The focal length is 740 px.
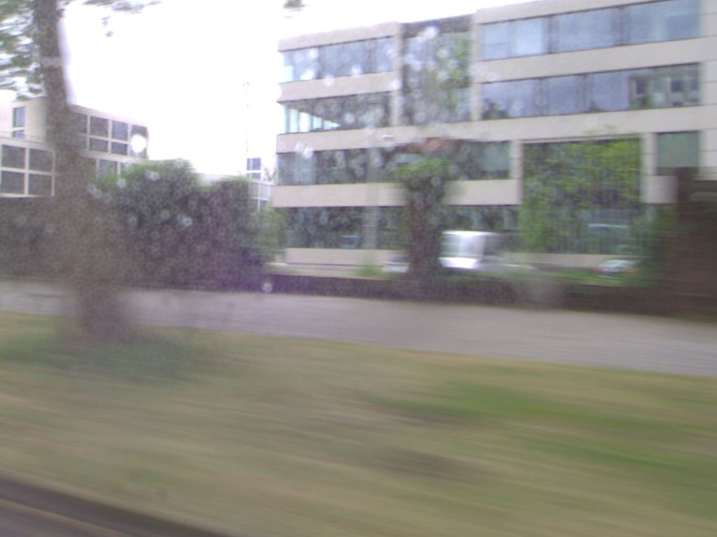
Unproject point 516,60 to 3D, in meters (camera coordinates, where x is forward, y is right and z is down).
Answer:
(48.66, 9.85, -12.83)

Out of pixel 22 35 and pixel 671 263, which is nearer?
pixel 22 35

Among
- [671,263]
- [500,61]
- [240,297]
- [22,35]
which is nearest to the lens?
[22,35]

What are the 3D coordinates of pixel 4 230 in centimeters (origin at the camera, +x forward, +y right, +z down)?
(2042, -1036, -103)

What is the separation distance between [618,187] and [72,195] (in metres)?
44.3

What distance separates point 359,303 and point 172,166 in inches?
250

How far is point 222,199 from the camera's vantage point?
17376 mm

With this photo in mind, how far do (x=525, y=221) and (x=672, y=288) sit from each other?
35356 mm

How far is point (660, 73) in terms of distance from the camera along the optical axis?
46.9 m

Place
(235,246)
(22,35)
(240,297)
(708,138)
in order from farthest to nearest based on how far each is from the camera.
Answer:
(708,138)
(235,246)
(240,297)
(22,35)

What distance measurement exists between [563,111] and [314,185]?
17980 mm

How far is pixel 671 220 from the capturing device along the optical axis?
13819 mm

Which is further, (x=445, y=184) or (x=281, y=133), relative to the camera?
(x=281, y=133)

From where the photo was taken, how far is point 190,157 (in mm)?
18129

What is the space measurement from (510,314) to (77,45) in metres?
8.84

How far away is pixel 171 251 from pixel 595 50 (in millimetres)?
36618

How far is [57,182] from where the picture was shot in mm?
7428

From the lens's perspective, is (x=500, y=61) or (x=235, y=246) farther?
(x=500, y=61)

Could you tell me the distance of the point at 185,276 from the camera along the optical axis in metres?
17.9

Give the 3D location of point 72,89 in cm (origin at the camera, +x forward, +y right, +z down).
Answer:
(748, -307, -184)

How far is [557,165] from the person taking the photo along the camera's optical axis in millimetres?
49082

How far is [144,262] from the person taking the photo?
1840cm

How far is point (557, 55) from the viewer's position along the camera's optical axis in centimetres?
4772
